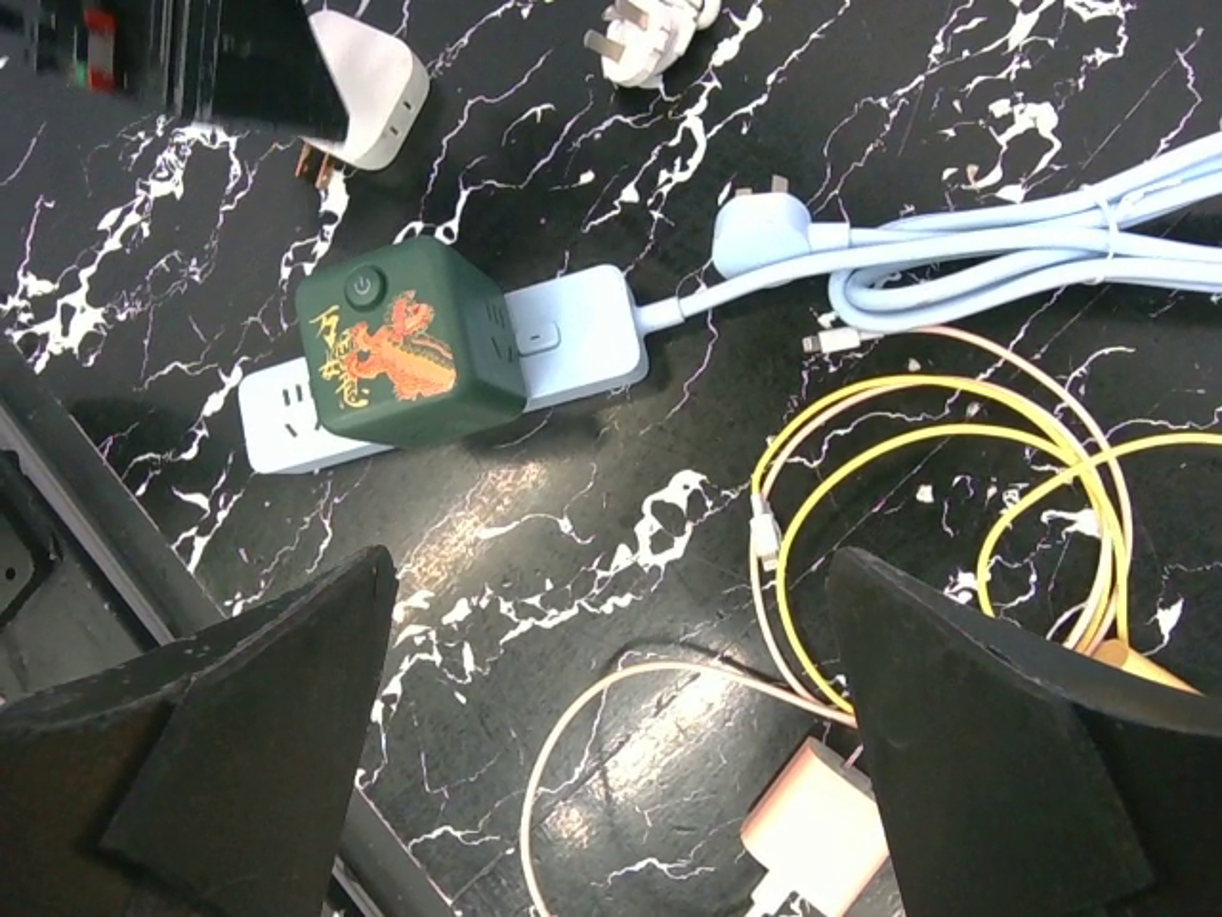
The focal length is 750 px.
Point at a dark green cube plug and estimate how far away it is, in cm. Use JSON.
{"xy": [413, 362], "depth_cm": 23.5}
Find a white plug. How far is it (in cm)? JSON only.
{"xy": [652, 33], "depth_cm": 28.8}
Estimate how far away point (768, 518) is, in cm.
28.2
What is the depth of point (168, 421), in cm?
35.8
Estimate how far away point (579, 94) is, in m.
0.32
